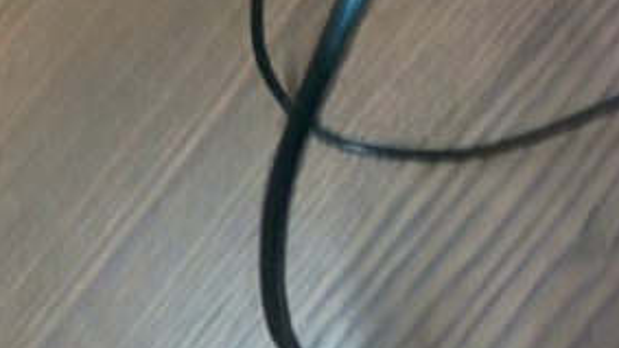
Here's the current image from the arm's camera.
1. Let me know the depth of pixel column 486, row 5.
Approximately 30.1 cm.
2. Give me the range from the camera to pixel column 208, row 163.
Approximately 30.6 cm.
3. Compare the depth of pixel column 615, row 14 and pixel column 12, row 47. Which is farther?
Pixel column 12, row 47.
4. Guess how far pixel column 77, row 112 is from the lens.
Approximately 32.4 cm.
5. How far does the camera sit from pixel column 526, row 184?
Approximately 28.2 cm.
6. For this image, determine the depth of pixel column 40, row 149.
Approximately 32.2 cm.
